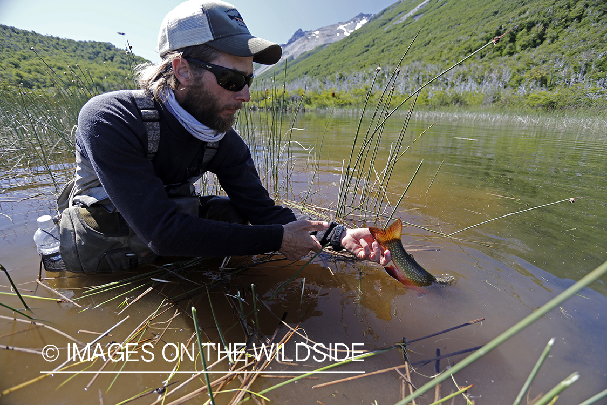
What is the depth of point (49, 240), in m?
0.705
